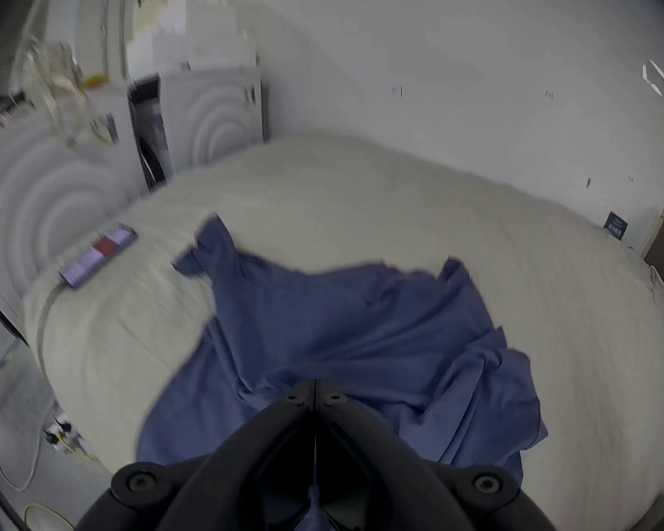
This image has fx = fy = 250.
what is distance of point (515, 283) to the camera
14.4 inches.
what is distance of point (300, 92) to the camera
39.5 inches.
what is distance of point (290, 206) to the camera
18.8 inches.
what is distance of point (361, 338) to the camera
10.2 inches.
